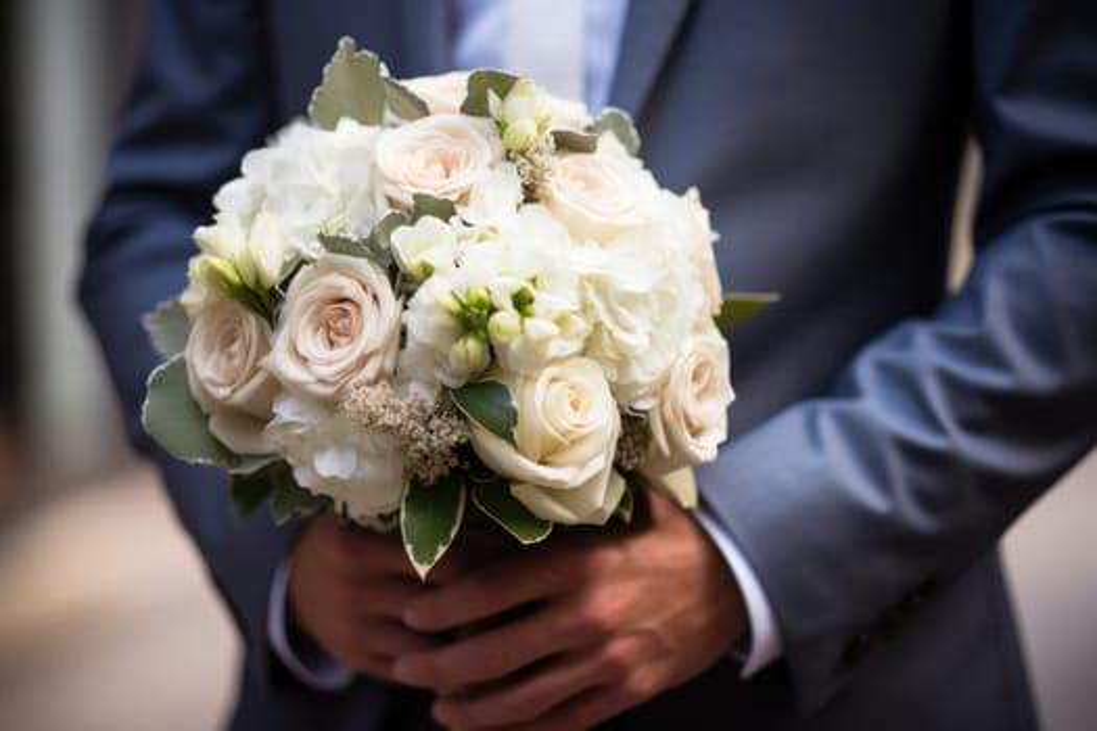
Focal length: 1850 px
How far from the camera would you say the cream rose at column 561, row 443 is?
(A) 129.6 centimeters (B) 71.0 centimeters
B

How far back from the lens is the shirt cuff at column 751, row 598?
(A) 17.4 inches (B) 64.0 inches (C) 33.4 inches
C

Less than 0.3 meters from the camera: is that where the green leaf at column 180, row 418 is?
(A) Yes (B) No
B

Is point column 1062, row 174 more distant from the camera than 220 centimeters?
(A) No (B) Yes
A

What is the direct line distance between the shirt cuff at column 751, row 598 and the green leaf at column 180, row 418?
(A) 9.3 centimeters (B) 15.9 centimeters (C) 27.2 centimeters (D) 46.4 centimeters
C

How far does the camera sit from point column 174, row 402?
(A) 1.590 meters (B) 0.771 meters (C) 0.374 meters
B

